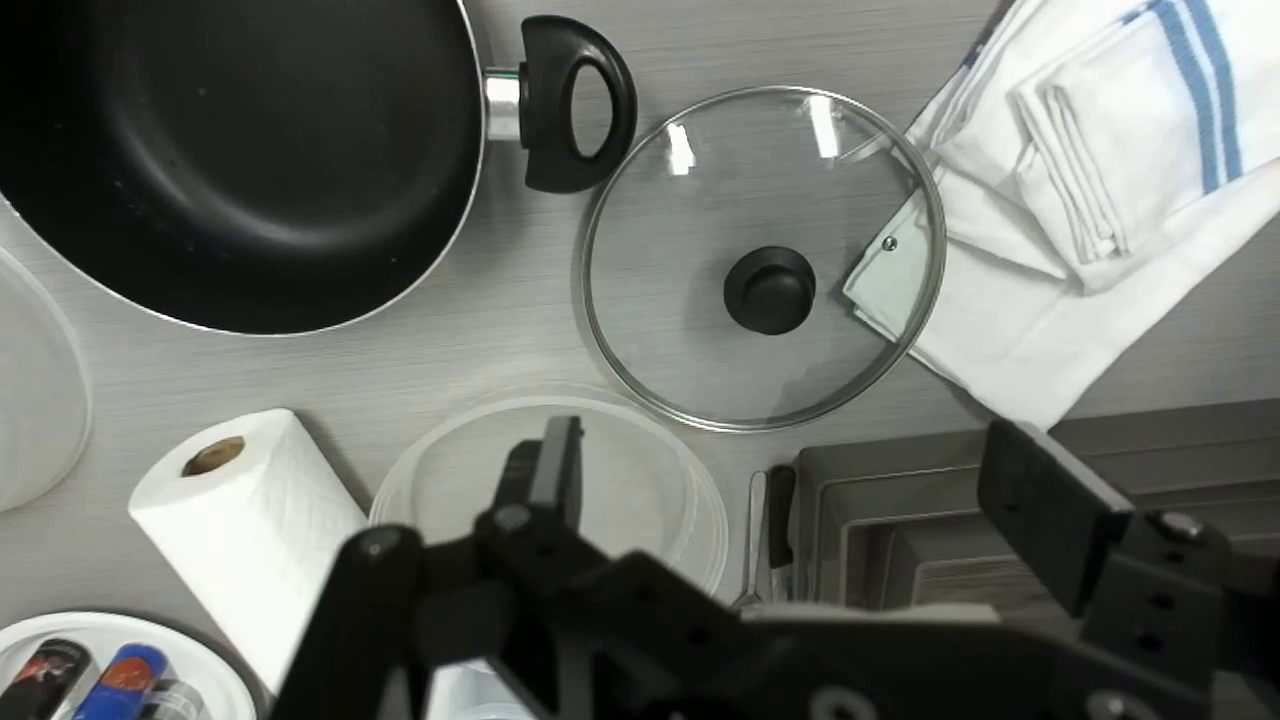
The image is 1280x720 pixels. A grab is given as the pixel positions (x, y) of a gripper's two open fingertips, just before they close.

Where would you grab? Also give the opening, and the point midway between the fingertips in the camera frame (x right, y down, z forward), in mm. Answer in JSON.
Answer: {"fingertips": [[712, 313], [817, 247]], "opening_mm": 81, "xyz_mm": [82, -53, 487]}

